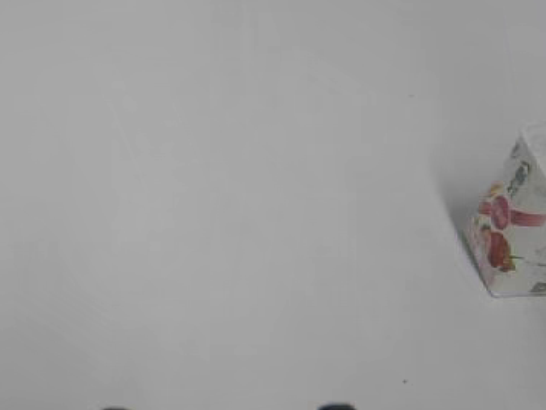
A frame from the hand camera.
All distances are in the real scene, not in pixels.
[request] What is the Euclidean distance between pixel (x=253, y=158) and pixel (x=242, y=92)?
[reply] 8.1cm
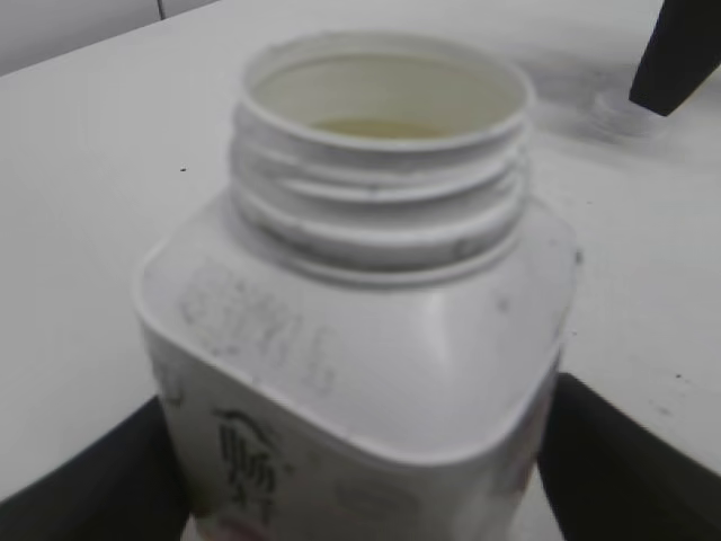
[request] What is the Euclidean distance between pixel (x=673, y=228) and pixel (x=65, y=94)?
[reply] 28.6cm
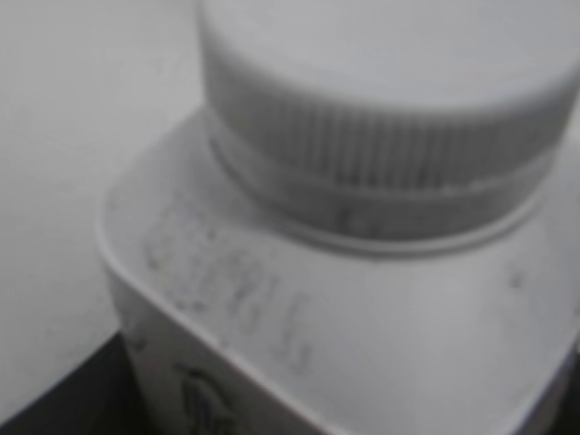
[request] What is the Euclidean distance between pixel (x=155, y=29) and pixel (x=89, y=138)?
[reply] 6.3cm
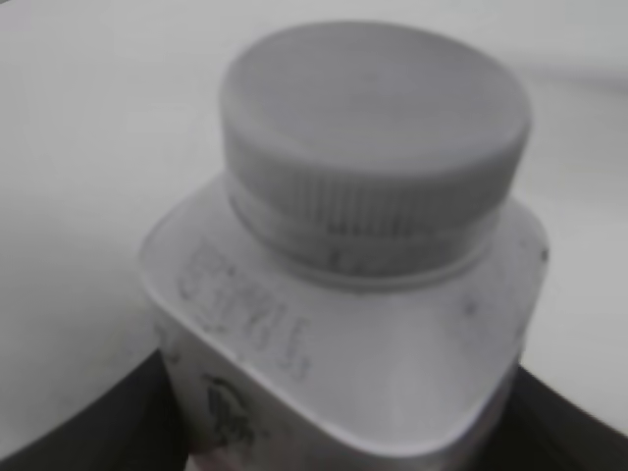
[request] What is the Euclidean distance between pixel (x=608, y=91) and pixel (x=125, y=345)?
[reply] 35.1cm
